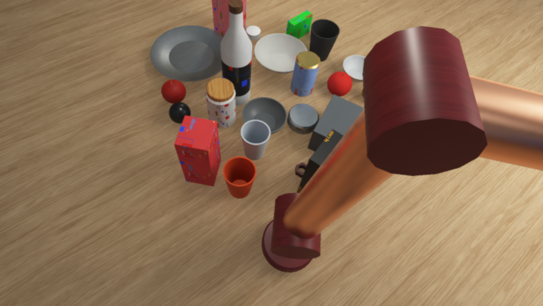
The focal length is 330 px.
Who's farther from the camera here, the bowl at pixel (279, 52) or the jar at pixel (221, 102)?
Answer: The bowl
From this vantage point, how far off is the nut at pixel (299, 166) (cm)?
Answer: 84.4cm
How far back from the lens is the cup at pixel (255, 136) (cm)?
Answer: 85.3cm
